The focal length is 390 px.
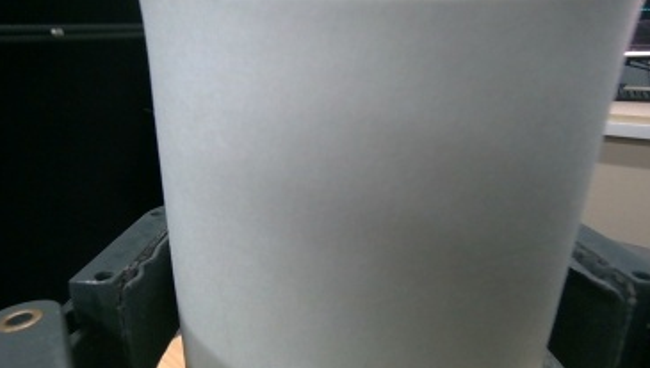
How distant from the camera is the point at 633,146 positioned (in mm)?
1174

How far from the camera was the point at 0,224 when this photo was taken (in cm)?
106.2

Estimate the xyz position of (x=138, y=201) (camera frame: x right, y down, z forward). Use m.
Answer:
(-0.662, 0.063, 1.351)

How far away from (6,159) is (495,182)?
133.5 cm

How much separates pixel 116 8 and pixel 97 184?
0.541m

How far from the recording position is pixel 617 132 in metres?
1.171

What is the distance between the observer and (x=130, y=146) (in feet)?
4.165

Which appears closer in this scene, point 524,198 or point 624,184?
point 524,198

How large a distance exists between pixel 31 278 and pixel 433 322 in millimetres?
1459

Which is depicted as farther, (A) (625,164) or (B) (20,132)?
(A) (625,164)

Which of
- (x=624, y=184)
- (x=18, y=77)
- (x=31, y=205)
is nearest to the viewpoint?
(x=18, y=77)

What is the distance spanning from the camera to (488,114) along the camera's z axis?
0.148 feet

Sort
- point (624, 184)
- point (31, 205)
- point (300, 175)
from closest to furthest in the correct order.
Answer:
point (300, 175) → point (31, 205) → point (624, 184)

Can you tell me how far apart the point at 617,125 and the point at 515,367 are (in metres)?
1.391

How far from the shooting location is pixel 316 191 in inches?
1.89

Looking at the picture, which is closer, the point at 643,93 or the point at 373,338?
the point at 373,338

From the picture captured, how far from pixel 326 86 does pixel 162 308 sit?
57 mm

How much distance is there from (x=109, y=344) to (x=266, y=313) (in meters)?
0.032

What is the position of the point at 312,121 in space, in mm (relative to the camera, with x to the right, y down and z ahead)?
(-1, -7, 45)

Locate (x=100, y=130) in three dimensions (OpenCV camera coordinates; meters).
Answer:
(-0.700, -0.167, 1.190)

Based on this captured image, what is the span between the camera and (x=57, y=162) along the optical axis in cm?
112.7

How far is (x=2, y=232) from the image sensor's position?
3.504 ft

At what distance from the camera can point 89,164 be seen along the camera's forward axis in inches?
47.12
